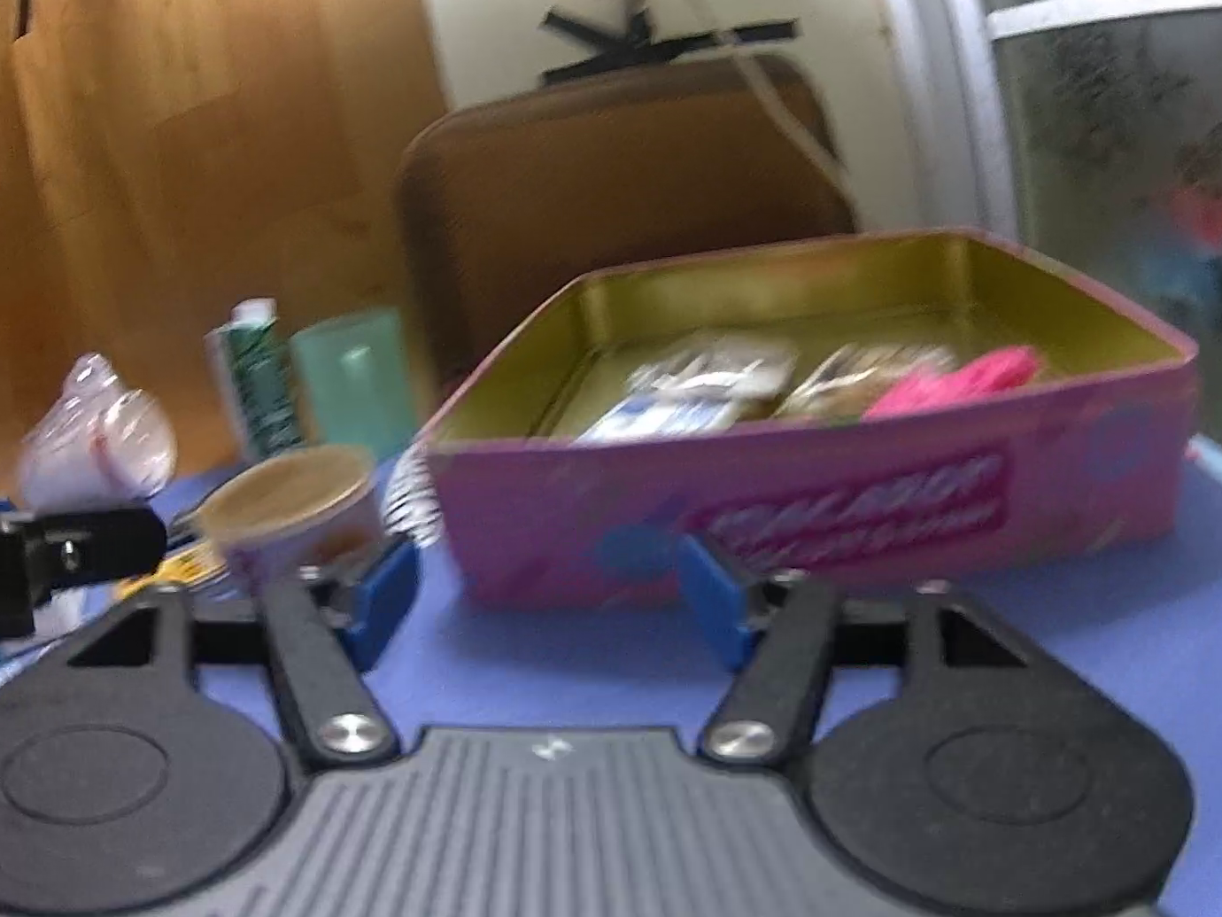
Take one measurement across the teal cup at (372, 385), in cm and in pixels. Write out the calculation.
True size ≈ 7.5 cm
Endpoints: (308, 400), (408, 377)
Size in the image = √((408 - 308)² + (400 - 377)²) = 103 px
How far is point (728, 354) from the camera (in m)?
0.395
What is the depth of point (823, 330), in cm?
45.2
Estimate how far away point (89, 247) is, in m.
0.508
